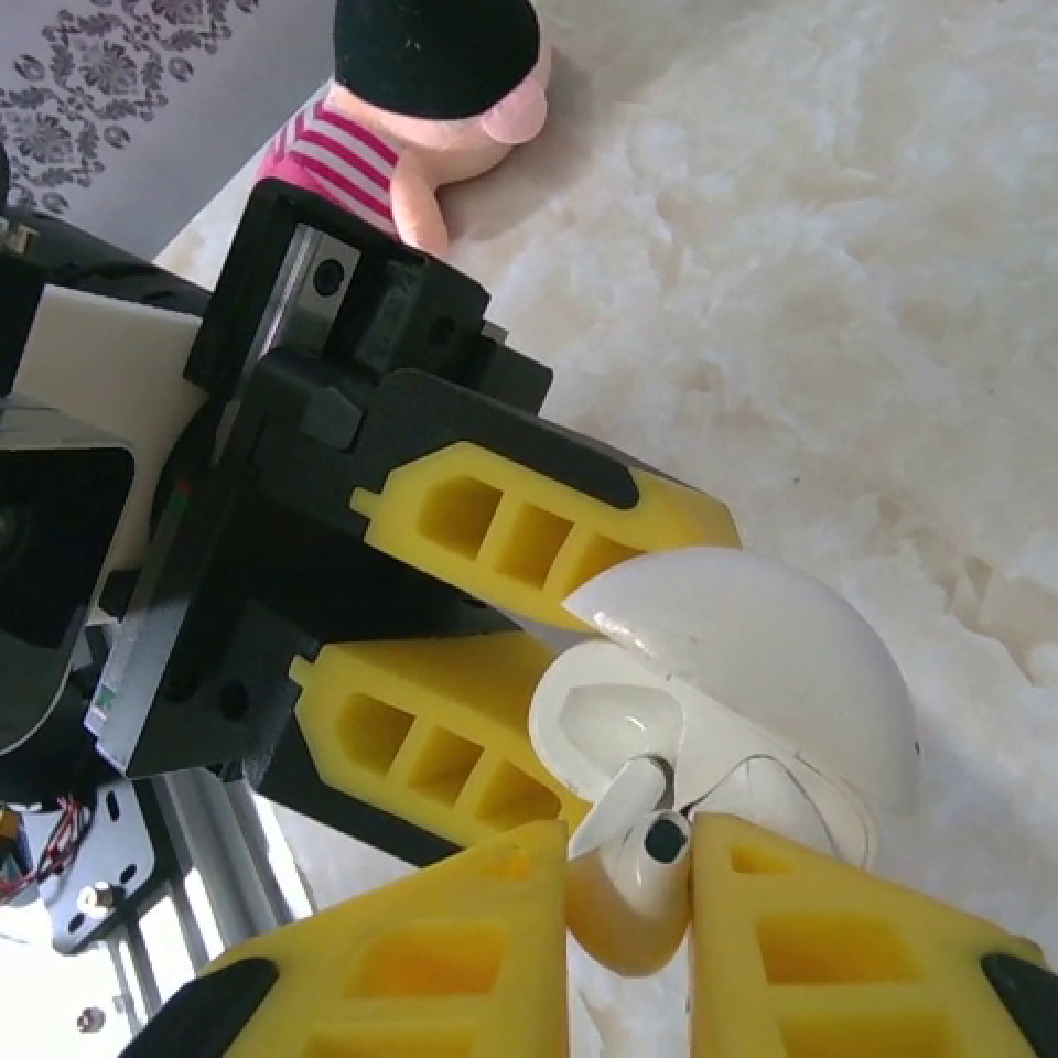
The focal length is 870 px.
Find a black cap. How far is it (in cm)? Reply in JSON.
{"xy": [439, 60], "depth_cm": 38.0}
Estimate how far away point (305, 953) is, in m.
0.065
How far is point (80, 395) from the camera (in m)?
0.121
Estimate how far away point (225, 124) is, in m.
0.574
